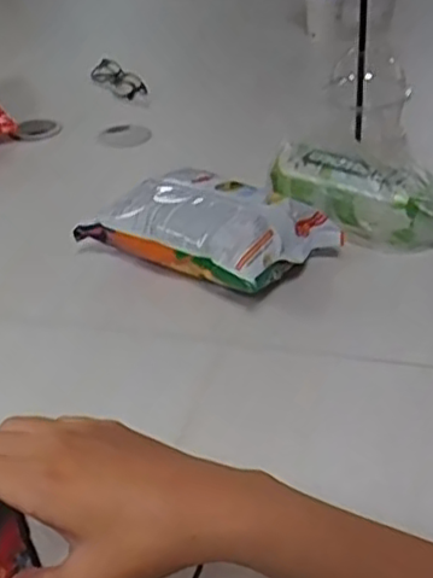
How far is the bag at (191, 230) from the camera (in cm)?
68.8
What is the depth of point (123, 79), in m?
1.03
